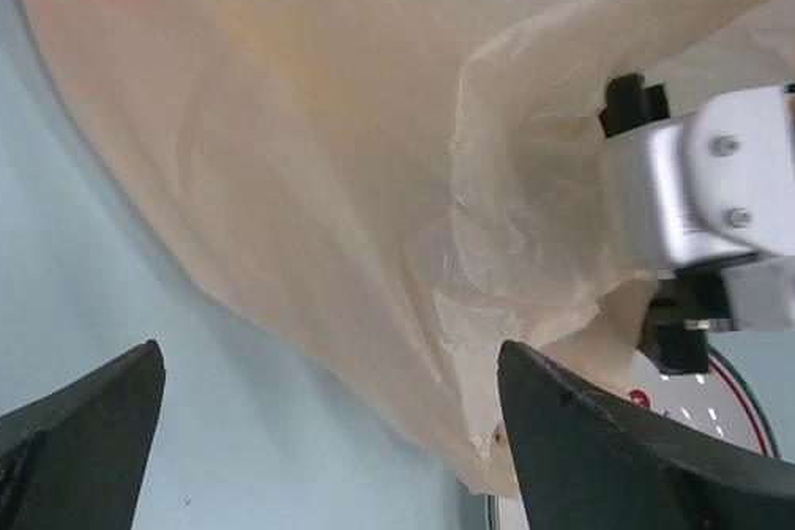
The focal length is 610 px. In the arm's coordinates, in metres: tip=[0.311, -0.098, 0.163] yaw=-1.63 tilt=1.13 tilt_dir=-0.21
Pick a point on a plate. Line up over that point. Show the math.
Plate: at (726, 409)
Going straight down, the gripper lands at: (237, 390)
Gap right in the image ~ 0.291 m
Gap up in the image ~ -0.009 m
Image right, in the arm's axes = (cos(yaw), sin(yaw)) = (cos(-1.63), sin(-1.63)) = (-0.059, -0.998)
Image up, in the arm's axes = (-sin(yaw), cos(yaw)) = (0.998, -0.059)
Move = gap right * image right + gap up * image up = 0.291 * (-0.059, -0.998) + (-0.009) * (0.998, -0.059) = (-0.026, -0.290) m
Target = tip + move = (0.311, -0.098) + (-0.026, -0.290) = (0.285, -0.388) m
Length of the move = sqrt((-0.026)**2 + (-0.290)**2) = 0.291 m
Already lined up (within 0.02 m)? 0.291 >= 0.02, so no
